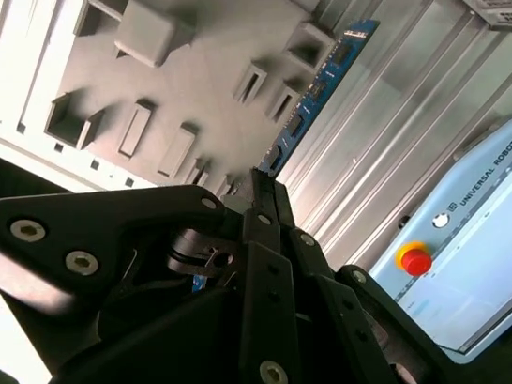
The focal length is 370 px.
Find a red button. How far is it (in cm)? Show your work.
Position in the image: (416, 262)
Edges: (404, 254), (429, 271)
Apparent size = sqrt((429 - 404)**2 + (271 - 254)**2) = 30 px
True size ~ 3.2 cm
Distance = focal length * true size / apparent size = 370 * 3.2 / 30 = 39.5 cm
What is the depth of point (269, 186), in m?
0.159
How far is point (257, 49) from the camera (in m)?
0.337
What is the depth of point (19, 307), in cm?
7.2
